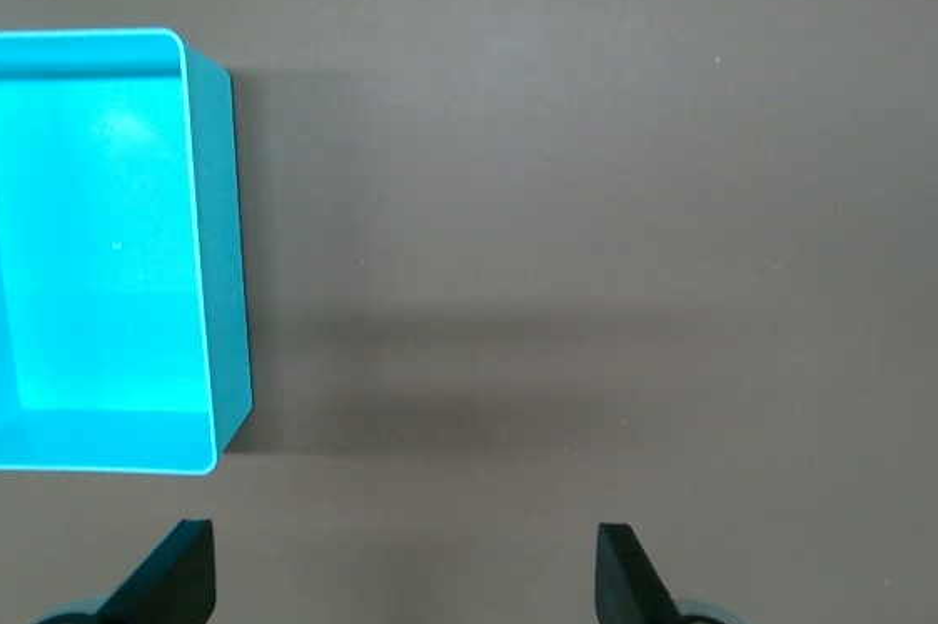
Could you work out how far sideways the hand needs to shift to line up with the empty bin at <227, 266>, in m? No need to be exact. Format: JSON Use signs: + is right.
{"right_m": -0.17}
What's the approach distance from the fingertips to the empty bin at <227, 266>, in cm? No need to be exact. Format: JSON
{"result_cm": 35}
